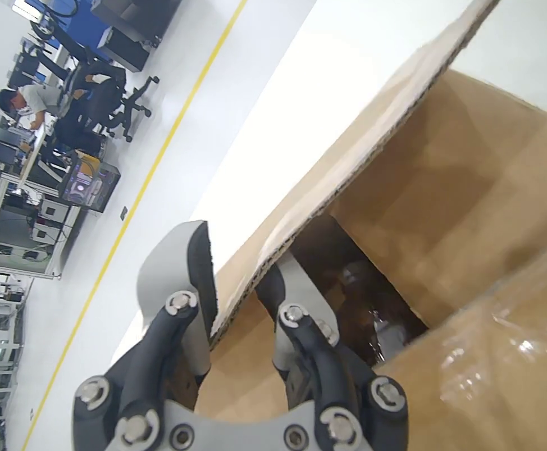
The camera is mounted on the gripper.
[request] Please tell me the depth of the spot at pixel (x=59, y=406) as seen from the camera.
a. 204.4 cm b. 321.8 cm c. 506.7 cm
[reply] a
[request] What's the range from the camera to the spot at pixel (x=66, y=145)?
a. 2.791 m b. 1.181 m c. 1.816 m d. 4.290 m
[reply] a
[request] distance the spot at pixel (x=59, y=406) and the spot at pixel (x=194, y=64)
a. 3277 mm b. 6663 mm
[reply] a
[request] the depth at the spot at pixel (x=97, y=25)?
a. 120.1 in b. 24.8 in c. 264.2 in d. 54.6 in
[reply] a
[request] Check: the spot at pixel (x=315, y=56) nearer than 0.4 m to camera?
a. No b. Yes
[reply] a
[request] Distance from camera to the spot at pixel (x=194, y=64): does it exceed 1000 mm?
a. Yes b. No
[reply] a
